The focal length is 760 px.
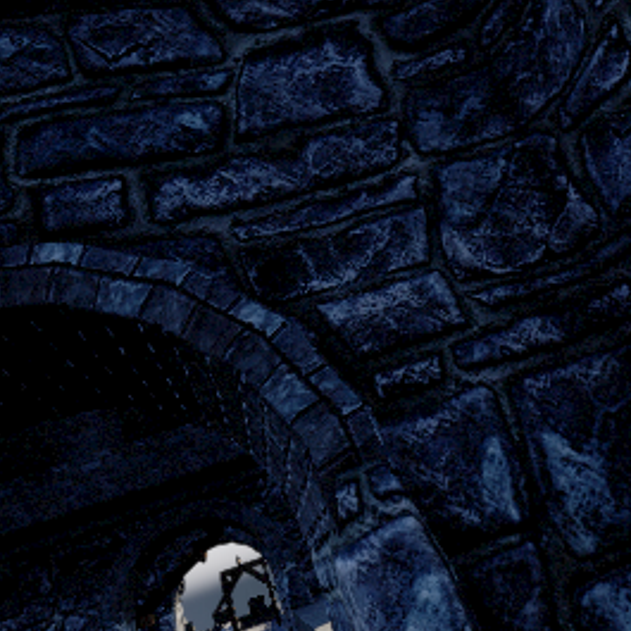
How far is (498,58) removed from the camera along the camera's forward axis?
3854mm

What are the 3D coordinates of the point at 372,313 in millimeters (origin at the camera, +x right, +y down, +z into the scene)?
(275, -38, 3583)

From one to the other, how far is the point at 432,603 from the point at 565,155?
81.7 inches

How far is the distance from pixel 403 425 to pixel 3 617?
41.7ft

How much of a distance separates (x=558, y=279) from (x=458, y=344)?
592 mm

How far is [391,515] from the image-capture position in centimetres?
316

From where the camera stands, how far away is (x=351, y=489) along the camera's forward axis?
3226 mm

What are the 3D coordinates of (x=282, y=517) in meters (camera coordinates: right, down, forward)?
(-0.56, 3.57, 14.90)

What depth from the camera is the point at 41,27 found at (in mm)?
3954

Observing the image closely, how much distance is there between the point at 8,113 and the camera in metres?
3.79

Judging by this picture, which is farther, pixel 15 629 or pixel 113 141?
pixel 15 629

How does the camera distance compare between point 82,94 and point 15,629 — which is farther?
point 15,629

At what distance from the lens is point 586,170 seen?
349 centimetres

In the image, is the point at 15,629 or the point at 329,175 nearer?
the point at 329,175

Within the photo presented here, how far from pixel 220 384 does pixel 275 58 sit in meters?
1.74

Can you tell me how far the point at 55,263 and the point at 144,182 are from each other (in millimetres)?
578

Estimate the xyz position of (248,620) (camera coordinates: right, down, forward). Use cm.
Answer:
(-524, 2440, 6839)

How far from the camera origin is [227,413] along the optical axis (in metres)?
4.46

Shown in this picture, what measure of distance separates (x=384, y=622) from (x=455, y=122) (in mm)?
2381

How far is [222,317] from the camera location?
343 centimetres

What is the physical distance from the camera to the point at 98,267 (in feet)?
11.4
